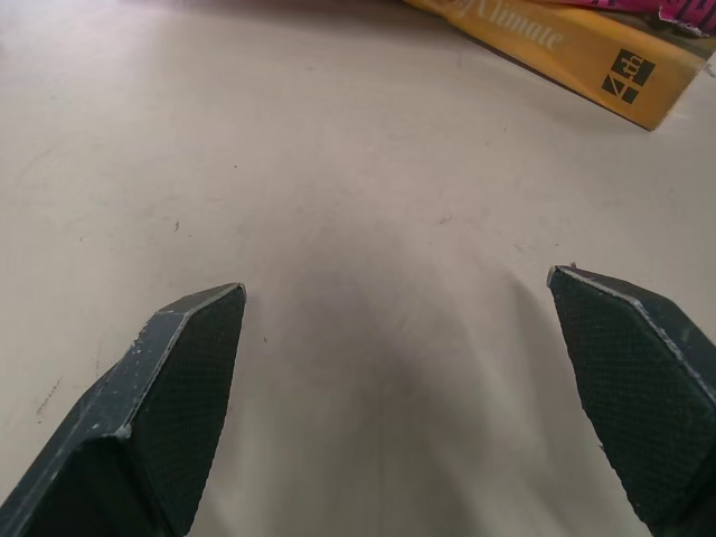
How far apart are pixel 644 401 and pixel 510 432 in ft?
0.12

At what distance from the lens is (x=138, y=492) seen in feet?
0.20

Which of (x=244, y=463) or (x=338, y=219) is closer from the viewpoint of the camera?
(x=244, y=463)

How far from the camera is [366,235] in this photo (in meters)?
0.13

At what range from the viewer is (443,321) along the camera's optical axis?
0.384 feet

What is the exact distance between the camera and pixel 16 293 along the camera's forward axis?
11.5cm

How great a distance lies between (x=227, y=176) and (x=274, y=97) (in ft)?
0.15

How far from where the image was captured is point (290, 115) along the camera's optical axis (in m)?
0.17

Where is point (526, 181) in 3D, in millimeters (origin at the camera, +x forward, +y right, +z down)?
(153, 59, -31)

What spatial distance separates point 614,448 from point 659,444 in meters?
0.01

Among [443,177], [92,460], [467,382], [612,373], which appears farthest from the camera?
[443,177]

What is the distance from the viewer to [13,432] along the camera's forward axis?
0.10 metres

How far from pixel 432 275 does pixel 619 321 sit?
5.6 cm

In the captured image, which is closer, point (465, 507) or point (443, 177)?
point (465, 507)

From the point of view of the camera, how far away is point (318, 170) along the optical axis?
150 millimetres

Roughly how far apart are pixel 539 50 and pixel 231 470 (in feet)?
0.65

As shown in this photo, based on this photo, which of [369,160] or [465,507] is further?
[369,160]

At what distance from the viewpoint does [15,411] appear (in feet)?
0.32

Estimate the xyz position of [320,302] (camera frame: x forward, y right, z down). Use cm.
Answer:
(11.9, -1.0, 0.9)

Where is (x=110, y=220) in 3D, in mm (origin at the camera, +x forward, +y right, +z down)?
(132, -75, -15)

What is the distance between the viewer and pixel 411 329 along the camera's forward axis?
115 millimetres

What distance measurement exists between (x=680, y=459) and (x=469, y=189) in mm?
103

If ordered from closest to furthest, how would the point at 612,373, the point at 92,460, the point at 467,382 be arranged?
the point at 92,460, the point at 612,373, the point at 467,382
